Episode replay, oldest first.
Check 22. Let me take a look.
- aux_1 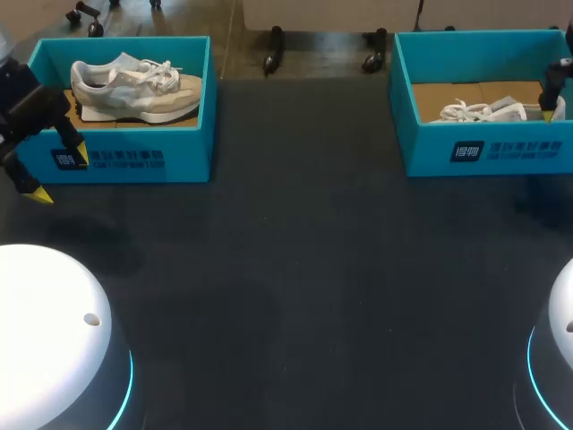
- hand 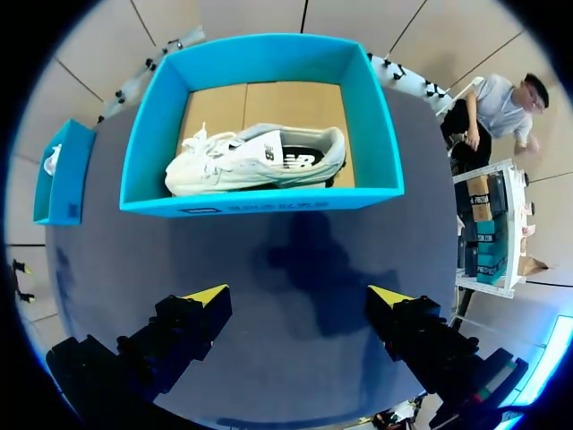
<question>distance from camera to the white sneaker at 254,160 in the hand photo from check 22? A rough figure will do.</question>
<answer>Around 21 centimeters.</answer>
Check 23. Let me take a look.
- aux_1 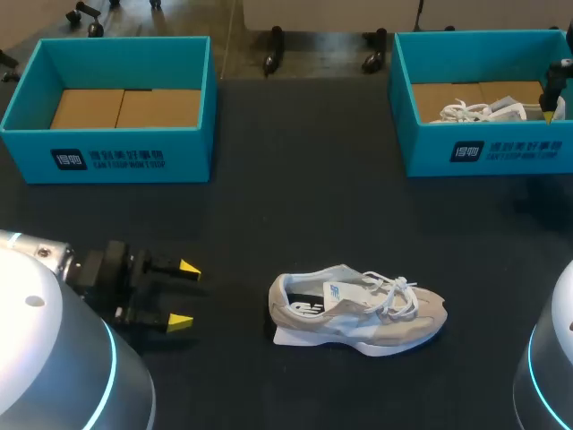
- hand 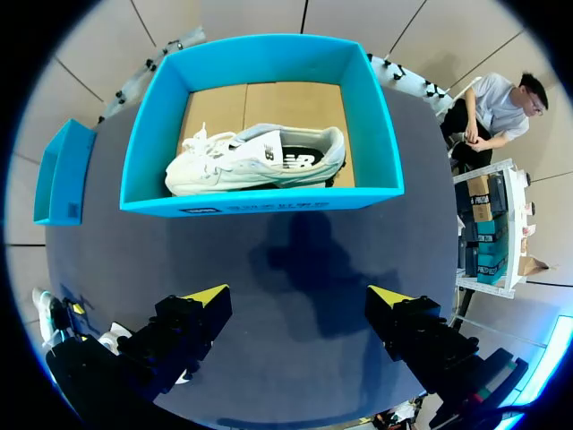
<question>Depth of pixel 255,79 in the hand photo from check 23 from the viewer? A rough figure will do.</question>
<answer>I'd estimate 32 centimeters.</answer>
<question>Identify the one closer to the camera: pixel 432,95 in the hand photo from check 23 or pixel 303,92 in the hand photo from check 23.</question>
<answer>That would be pixel 303,92 in the hand photo from check 23.</answer>
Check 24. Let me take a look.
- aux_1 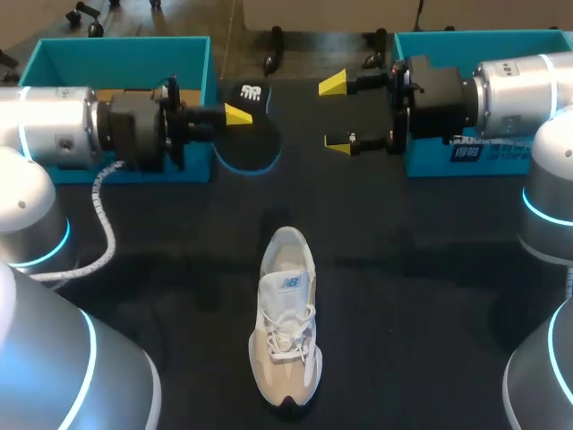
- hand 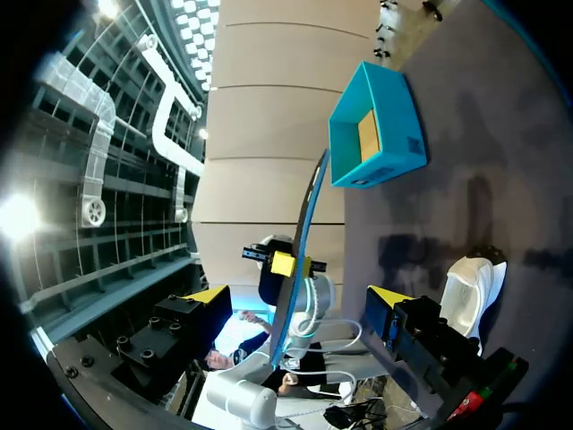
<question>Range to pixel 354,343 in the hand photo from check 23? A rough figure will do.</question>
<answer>The camera is 33 centimeters from pixel 354,343 in the hand photo from check 23.</answer>
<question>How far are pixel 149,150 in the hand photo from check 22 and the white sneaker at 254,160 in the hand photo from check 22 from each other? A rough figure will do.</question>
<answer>Approximately 20 centimeters.</answer>
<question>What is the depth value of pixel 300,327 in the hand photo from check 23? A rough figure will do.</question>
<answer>Looks like 32 centimeters.</answer>
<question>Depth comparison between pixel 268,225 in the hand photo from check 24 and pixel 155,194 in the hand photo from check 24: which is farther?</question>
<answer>Pixel 155,194 in the hand photo from check 24 is further.</answer>
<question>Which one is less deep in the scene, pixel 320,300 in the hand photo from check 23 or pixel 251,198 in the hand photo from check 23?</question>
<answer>That's pixel 251,198 in the hand photo from check 23.</answer>
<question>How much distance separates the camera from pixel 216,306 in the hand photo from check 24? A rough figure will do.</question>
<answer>Estimated at 9 centimeters.</answer>
